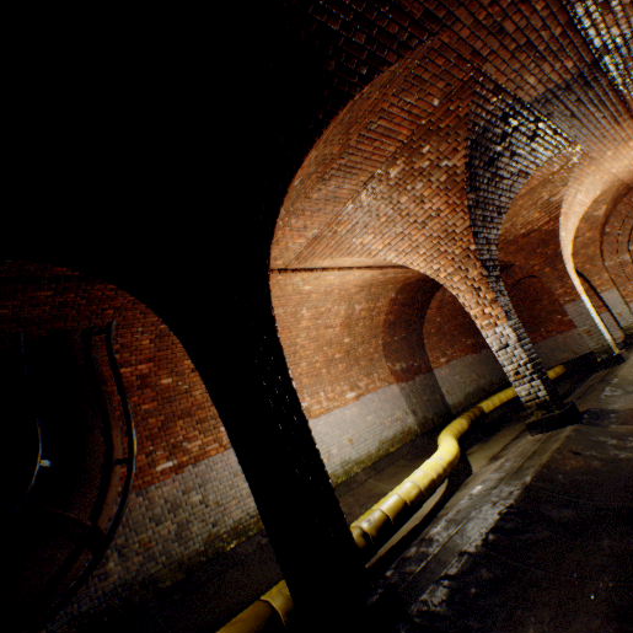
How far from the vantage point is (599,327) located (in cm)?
951

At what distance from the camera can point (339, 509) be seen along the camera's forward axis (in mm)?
2891

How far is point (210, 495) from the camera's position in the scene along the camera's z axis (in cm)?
720

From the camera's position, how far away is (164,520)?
21.6 feet

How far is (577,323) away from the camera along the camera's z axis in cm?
984

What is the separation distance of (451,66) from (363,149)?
1.27 m

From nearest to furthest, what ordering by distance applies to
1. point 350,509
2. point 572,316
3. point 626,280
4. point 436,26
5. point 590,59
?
point 436,26, point 590,59, point 350,509, point 572,316, point 626,280

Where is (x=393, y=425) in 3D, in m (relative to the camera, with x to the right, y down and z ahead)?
(2.19, 3.09, 10.87)

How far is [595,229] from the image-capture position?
1251 centimetres

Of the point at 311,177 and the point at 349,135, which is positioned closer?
the point at 349,135

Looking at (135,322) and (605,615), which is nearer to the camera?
(605,615)

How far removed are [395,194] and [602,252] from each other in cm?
1108

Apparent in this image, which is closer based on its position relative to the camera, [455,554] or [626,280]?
[455,554]

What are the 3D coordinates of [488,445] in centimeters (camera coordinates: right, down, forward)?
(419, 315, 925)

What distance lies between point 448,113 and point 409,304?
313 inches

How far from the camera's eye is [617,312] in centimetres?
1279

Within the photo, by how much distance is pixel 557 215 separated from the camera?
9334mm

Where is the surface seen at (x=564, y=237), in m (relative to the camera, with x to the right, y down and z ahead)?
(6.38, -2.01, 9.94)

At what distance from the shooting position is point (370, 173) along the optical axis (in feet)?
18.4

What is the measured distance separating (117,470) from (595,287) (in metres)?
14.9

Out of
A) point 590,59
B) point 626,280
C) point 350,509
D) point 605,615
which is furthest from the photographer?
point 626,280

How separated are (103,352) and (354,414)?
6130mm

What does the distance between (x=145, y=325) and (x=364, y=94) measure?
192 inches
